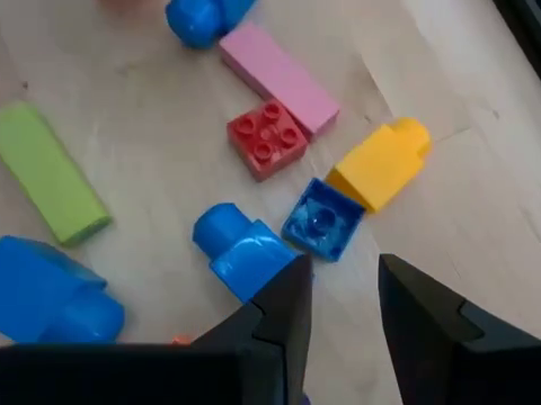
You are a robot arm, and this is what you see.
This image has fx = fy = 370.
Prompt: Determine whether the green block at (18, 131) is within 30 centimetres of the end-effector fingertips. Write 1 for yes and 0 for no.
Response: 1

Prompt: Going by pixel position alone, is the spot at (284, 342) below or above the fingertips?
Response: below

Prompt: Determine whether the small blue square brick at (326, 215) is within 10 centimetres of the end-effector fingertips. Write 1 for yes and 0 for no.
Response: 1

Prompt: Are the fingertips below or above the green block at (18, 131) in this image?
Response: below

